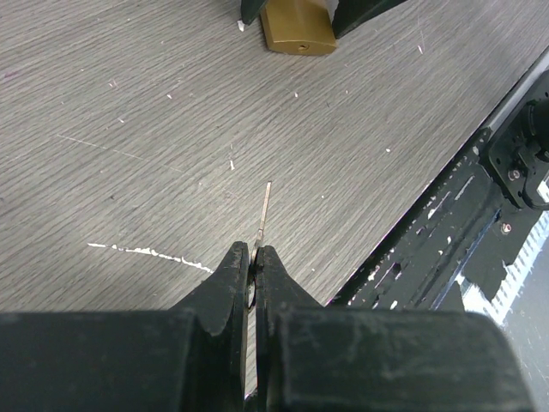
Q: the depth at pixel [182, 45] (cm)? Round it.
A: 24
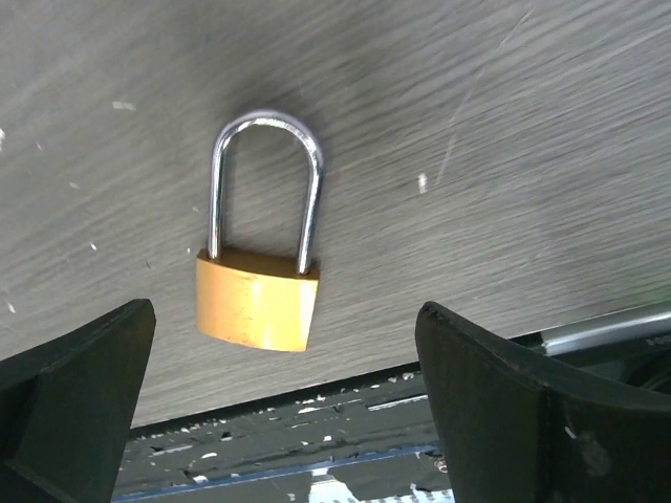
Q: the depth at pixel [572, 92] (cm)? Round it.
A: 17
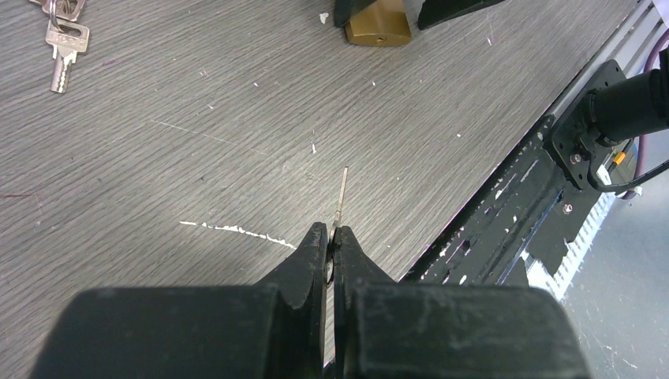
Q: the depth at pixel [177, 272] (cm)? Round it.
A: 19
